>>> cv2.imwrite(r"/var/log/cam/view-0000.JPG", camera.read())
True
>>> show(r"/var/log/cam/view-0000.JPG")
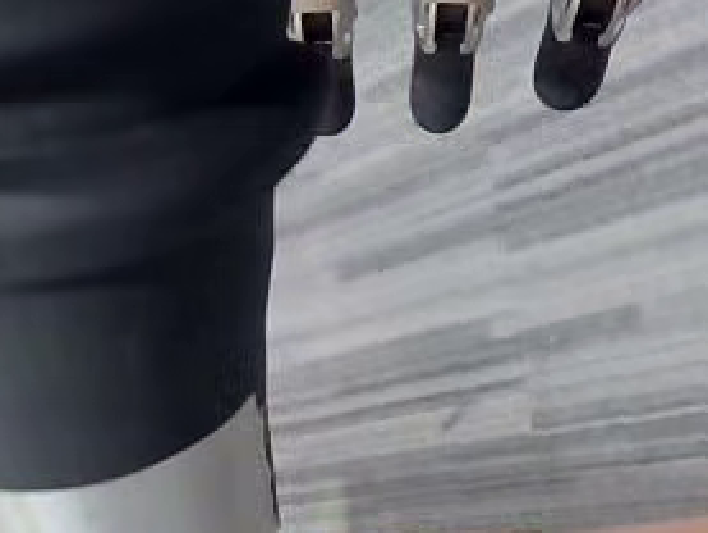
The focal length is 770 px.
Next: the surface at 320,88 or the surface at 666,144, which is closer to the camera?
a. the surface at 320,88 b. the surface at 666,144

a.

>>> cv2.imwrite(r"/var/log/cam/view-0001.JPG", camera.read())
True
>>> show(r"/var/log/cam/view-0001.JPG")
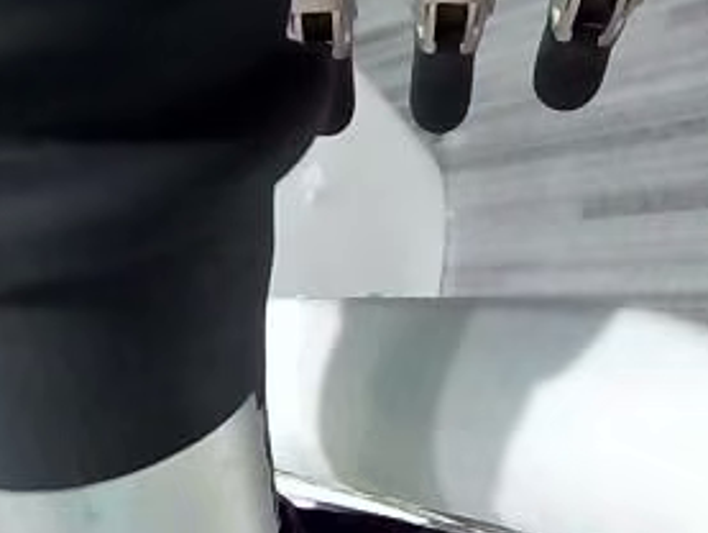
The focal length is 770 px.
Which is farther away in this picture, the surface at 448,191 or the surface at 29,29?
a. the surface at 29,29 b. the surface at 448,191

b.

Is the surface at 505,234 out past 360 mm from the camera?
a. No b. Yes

b.

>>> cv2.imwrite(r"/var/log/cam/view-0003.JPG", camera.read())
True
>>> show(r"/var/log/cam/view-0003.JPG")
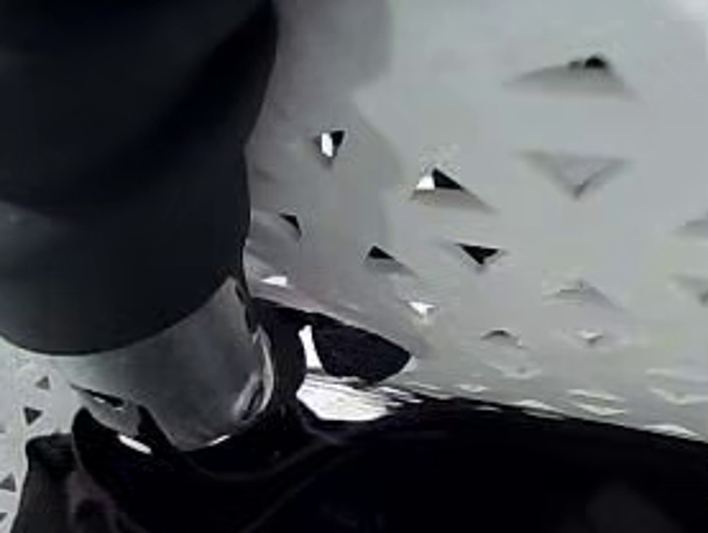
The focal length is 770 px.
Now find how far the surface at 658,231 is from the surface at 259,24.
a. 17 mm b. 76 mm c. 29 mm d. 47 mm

d.

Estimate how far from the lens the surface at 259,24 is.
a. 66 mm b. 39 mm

a.

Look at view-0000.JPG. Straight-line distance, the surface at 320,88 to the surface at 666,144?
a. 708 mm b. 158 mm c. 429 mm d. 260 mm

a.

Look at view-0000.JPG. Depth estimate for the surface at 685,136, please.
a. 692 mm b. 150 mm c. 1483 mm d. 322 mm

a.

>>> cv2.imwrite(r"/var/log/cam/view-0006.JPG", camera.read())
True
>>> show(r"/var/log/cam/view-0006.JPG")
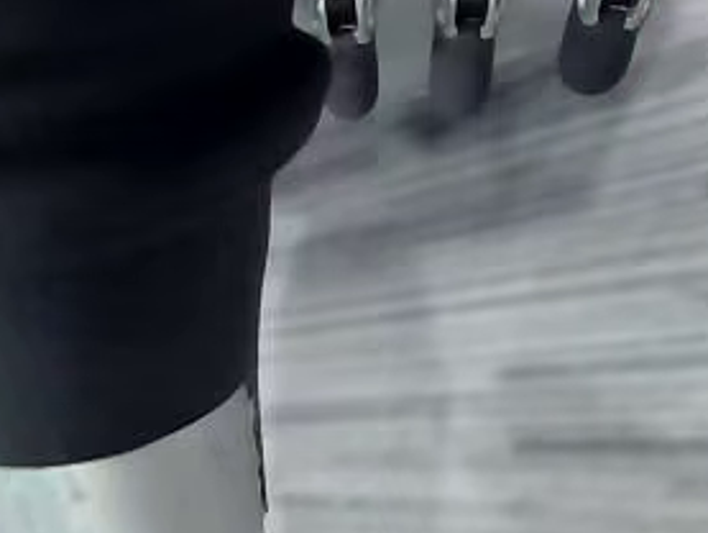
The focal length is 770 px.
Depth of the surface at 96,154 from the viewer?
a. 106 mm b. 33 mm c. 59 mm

a.

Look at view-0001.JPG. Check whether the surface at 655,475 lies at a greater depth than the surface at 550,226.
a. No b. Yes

a.

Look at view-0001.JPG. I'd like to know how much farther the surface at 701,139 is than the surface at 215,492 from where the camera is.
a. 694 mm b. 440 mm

a.

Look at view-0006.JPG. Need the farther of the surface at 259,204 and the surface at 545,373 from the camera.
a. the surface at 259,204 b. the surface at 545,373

b.

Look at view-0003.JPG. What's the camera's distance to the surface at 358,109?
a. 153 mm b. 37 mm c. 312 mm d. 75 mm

d.

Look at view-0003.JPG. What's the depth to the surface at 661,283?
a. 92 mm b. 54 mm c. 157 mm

a.

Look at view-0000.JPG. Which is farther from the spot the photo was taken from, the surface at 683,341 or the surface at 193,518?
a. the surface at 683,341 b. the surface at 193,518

a.

